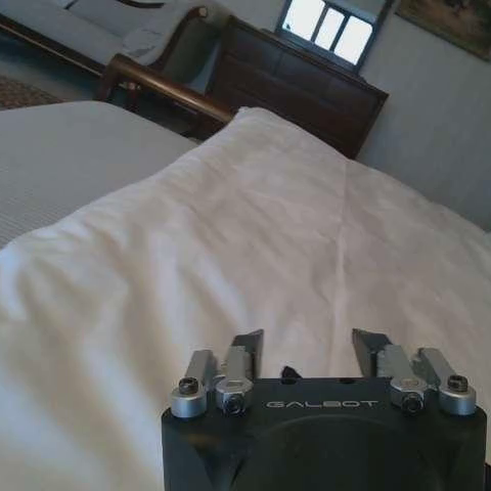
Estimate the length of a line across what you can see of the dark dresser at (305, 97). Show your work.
Actual size ≈ 113.2 cm
Opposite edges: (219, 54), (369, 129)
Size in the image = √((369 − 219)² + (129 − 54)²) = 168 px
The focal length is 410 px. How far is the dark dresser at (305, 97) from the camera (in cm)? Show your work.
Depth = focal length × actual size ÷ size in the image = 410 × 113.2 ÷ 168 = 276.3 cm
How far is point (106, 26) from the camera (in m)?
2.974
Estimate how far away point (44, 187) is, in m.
0.732
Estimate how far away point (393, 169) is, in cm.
333.3
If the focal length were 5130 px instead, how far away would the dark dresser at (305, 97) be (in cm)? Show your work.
Depth = focal length × actual size ÷ size in the image = 5130 × 113.2 ÷ 168 = 3456.6 cm
